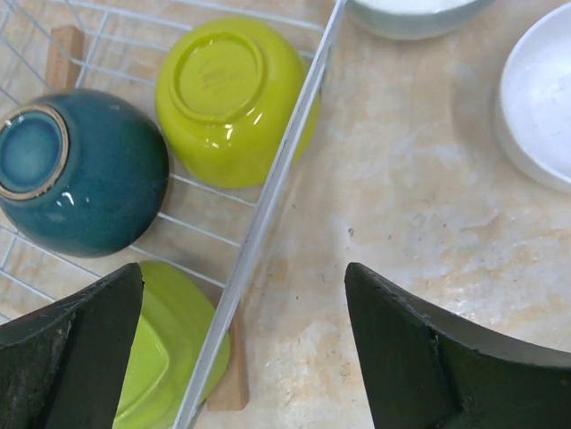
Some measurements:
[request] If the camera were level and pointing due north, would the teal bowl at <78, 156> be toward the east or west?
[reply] west
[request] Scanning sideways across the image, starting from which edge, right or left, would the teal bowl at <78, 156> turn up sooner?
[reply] left
